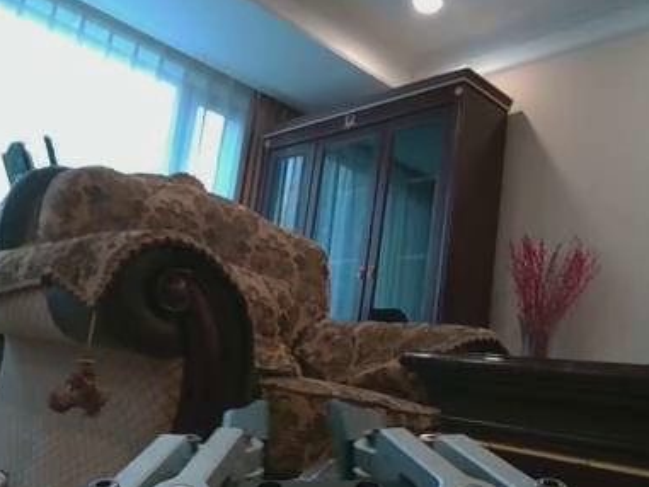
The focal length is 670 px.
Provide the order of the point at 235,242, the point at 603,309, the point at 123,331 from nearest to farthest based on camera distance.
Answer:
the point at 123,331 < the point at 235,242 < the point at 603,309

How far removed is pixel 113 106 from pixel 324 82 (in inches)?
51.16

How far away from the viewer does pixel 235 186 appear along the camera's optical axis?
172.53 inches

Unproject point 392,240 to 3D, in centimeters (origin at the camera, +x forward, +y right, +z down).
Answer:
(349.6, 34.7, -0.6)

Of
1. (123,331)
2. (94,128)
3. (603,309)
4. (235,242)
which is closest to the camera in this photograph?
(123,331)

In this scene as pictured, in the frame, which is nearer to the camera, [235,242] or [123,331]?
[123,331]

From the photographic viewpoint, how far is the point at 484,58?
3.880 meters

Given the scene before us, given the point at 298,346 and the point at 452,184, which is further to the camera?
the point at 452,184

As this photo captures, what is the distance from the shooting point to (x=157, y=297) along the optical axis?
3.673 ft

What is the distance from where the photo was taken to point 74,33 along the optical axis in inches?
147.95

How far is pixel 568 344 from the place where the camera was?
307.1cm

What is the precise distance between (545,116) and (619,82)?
36.7 cm

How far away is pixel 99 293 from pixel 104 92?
124.22 inches

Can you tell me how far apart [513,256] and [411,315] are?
1.822 ft

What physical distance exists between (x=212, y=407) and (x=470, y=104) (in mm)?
2613

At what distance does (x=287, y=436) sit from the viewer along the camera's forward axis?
1.245m

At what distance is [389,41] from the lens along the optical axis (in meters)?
4.099

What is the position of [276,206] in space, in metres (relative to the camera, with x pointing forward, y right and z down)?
(4.347, -0.311, -0.229)

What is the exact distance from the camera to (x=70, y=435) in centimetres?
129.3

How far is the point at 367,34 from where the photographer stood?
3983mm

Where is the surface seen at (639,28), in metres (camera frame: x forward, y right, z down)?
(3.282, 1.467, -1.004)

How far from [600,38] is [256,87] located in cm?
211.5

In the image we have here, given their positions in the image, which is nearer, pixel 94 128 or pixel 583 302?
pixel 583 302
